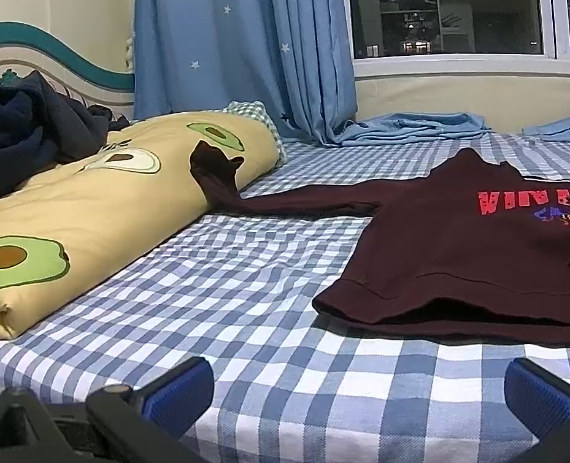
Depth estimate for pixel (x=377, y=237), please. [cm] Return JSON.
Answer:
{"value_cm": 52.9}
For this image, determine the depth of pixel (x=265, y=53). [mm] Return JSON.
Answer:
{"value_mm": 1616}
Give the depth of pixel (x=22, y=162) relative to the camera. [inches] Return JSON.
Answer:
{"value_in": 27.6}
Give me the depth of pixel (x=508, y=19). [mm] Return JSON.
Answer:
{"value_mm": 1503}
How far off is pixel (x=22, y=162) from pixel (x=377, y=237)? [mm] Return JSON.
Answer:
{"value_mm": 615}
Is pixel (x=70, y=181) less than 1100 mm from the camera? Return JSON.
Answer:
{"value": true}
